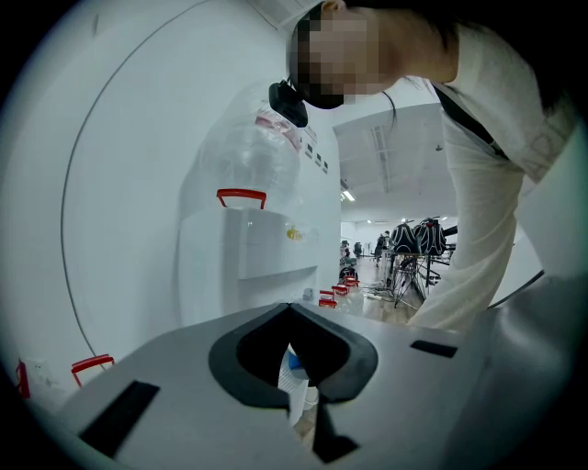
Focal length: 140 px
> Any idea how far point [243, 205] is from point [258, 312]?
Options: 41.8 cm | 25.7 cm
25.7 cm
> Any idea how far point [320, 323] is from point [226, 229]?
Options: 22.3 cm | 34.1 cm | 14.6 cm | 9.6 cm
14.6 cm
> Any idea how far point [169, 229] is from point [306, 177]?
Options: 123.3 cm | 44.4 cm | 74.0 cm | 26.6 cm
74.0 cm
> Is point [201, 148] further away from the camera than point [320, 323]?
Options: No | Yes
Yes
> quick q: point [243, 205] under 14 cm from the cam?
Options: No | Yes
No
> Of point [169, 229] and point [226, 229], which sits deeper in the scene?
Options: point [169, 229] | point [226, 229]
point [169, 229]
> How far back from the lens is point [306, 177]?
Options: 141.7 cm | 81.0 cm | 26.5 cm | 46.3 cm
81.0 cm
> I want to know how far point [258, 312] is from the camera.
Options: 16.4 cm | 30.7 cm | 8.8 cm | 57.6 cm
8.8 cm
